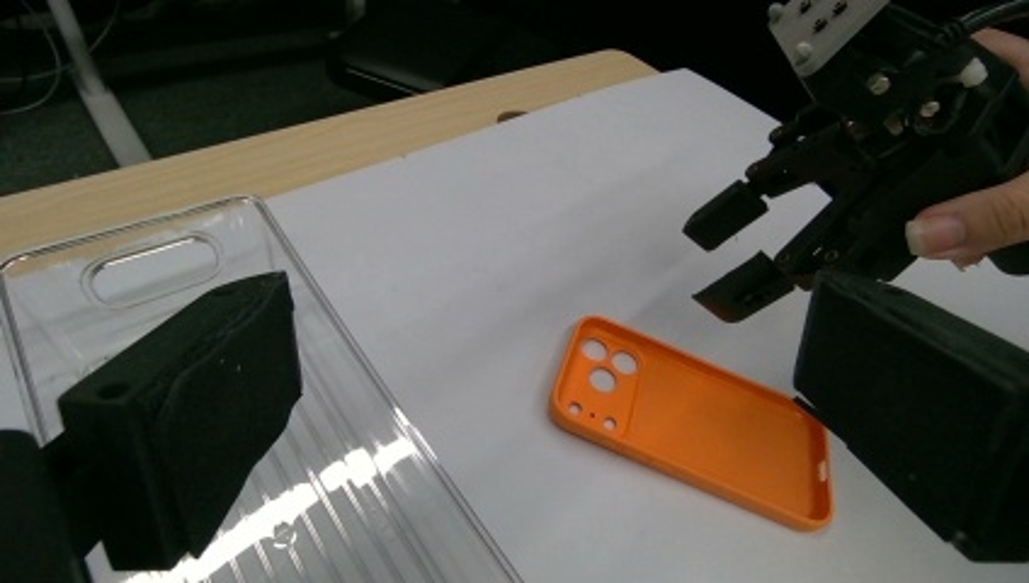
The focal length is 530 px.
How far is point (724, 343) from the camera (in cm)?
34.0
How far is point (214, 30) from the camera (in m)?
1.669
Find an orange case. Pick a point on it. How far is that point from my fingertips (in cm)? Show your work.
Where the fingertips would meet: at (559, 326), depth ≈ 11.4 cm
Orange case: at (644, 399), depth ≈ 29.7 cm
Forward = object depth - fingertip depth = 29.7 - 11.4 = 18.3 cm
Right of the fingertips ≈ 6.4 cm
Down from the fingertips ≈ 5.3 cm
Total distance = √(forward² + right² + down²) = √(18.3² + 6.4² + 5.3²) = 20.1 cm
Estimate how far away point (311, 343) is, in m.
0.282
